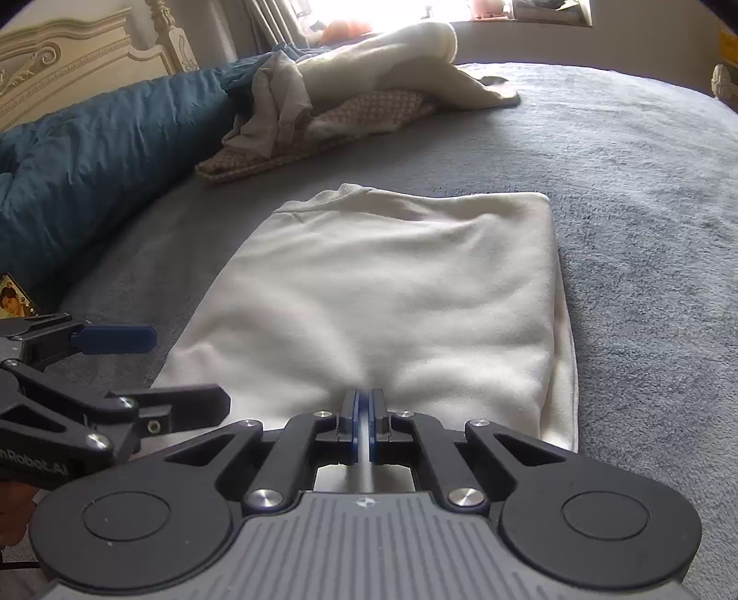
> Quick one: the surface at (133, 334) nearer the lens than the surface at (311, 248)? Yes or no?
Yes
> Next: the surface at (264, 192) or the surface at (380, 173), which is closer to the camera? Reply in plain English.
I'd say the surface at (380, 173).
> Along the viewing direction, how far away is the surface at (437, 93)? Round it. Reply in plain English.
Somewhere near 17 inches.
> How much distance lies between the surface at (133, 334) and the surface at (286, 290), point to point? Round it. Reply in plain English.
That's roughly 4 inches.
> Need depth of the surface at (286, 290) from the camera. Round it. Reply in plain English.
8 inches or so.
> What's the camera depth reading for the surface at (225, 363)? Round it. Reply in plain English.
Maybe 7 inches.
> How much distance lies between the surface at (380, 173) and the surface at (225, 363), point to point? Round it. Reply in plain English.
About 10 inches apart.
